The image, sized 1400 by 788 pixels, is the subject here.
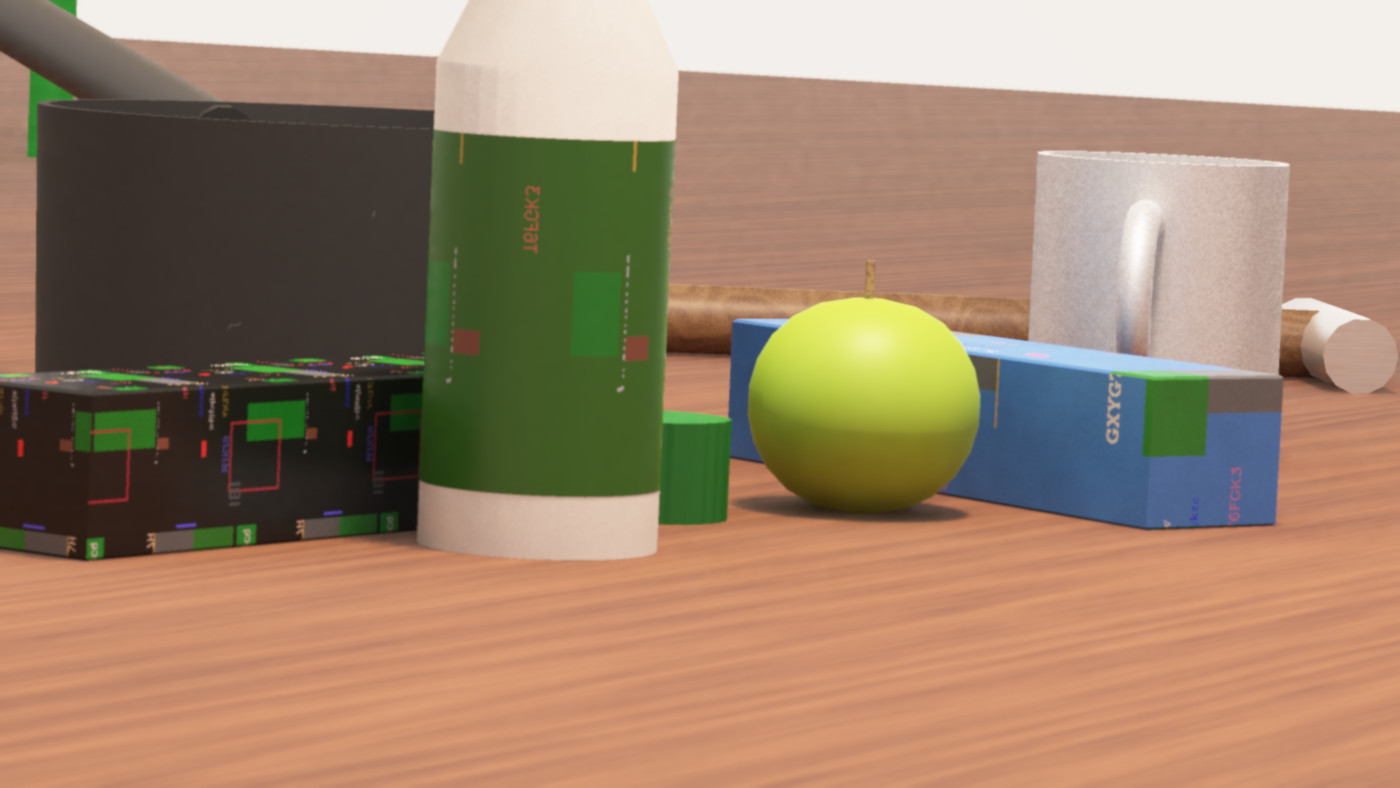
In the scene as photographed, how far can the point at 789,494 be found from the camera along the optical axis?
1.441 metres

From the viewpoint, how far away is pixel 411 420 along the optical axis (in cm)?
130.3

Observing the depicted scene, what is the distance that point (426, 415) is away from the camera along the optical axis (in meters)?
1.277

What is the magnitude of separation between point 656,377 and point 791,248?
1.402 m

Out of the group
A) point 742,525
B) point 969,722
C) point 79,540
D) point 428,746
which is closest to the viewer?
point 428,746

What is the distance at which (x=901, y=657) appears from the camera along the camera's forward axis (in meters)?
1.112

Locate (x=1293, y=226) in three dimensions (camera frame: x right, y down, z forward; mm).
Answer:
(353, -100, 3168)

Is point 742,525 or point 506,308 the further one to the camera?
point 742,525

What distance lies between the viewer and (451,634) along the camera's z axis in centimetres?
111.6

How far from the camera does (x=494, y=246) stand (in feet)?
4.123

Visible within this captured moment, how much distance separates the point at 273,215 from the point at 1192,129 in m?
3.765

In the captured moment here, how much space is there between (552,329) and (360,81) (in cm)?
425.9

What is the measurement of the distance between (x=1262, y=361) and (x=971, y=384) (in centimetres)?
19.7

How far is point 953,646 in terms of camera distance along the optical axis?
1133 millimetres

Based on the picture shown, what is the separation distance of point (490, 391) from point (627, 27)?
0.092 metres

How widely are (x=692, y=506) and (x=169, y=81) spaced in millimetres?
303

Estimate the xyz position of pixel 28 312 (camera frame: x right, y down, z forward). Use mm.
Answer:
(-251, -30, 1991)

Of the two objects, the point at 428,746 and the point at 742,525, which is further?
the point at 742,525

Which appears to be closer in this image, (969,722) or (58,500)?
(969,722)

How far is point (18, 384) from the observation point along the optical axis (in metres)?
1.225

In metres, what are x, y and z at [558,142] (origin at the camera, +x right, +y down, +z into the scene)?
(-0.033, -0.059, 1.252)

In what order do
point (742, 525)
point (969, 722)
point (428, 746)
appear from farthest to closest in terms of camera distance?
point (742, 525) → point (969, 722) → point (428, 746)

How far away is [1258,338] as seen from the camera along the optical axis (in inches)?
61.43
